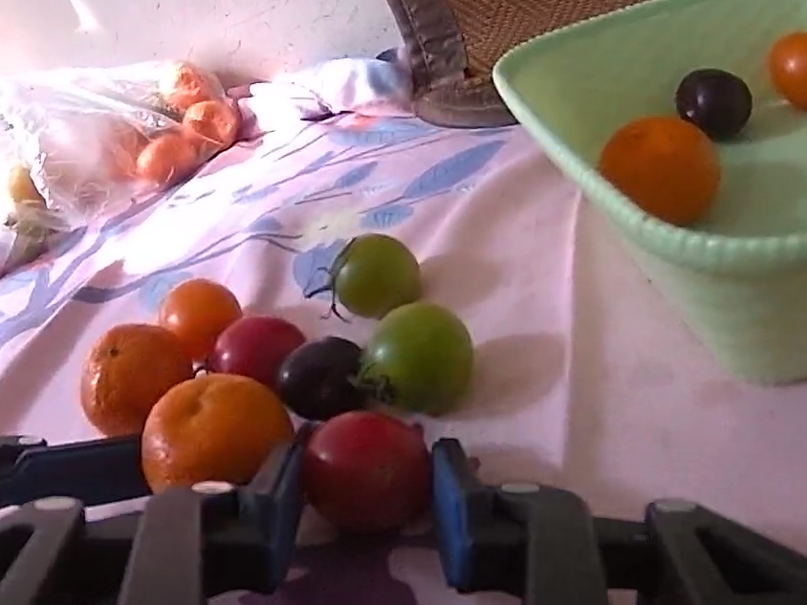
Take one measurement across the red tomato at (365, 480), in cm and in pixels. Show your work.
Real size ≈ 2.7 cm
Endpoints: (363, 410), (368, 533)
Size in pixels = √((368 - 363)² + (533 - 410)²) = 123 px
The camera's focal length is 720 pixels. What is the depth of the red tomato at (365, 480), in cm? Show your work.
Distance = focal length × real size / size in pixels = 720 × 2.7 / 123 = 15.8 cm
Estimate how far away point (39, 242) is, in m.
0.428
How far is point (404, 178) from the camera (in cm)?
31.6
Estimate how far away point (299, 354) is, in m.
0.195
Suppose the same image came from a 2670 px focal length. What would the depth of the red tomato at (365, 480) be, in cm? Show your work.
Distance = focal length × real size / size in pixels = 2670 × 2.7 / 123 = 58.6 cm
